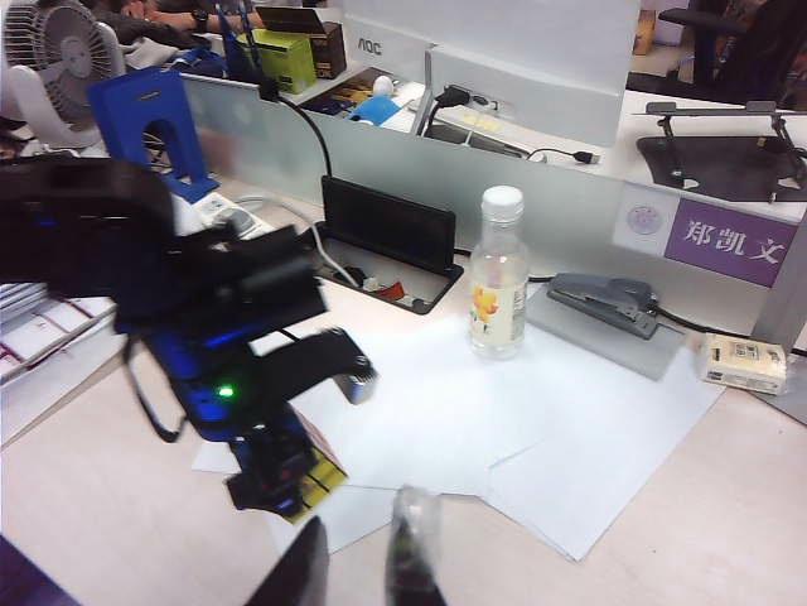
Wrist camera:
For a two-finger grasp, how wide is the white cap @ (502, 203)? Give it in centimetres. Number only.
4.0
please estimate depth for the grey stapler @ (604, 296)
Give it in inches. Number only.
28.1
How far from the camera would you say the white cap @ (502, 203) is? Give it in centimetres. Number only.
57.1
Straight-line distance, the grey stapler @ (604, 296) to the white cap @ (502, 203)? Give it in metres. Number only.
0.226
